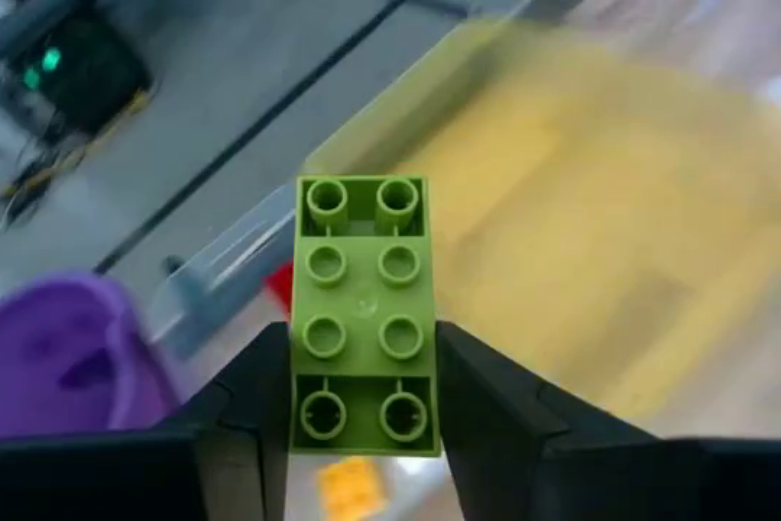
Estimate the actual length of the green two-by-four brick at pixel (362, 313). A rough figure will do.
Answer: 0.06 m.
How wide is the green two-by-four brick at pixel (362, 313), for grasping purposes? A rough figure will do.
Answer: 0.03 m.
